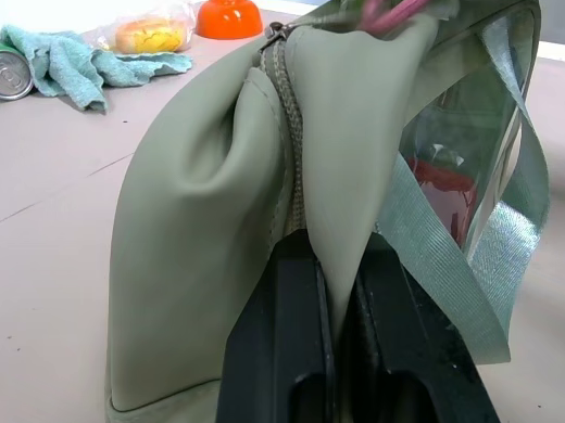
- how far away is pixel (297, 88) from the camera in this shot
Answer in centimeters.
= 8.9
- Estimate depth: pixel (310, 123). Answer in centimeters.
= 8.2
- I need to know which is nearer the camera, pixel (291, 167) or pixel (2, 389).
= pixel (291, 167)
